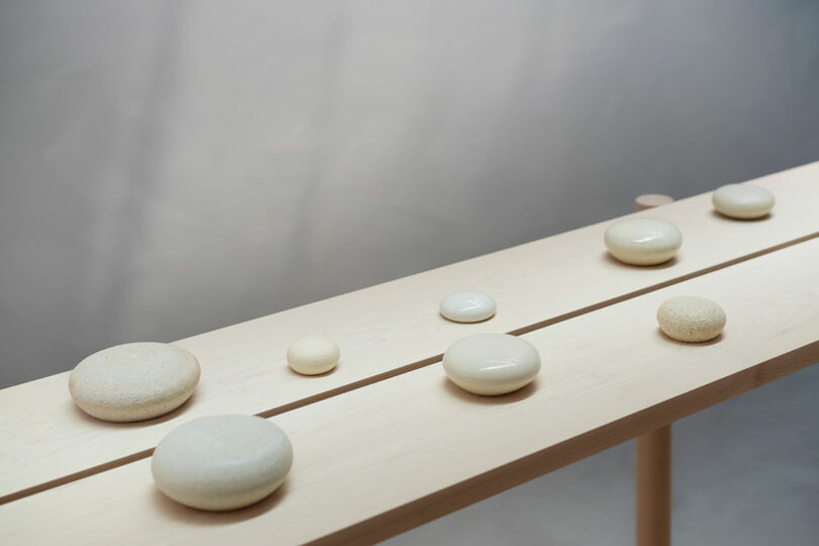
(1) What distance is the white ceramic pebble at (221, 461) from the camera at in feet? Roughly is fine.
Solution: About 4 feet.
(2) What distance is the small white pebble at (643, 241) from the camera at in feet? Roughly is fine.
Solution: About 5 feet.
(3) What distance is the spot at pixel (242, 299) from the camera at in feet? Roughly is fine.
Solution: About 7 feet.
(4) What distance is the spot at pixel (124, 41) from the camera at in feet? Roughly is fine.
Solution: About 6 feet.
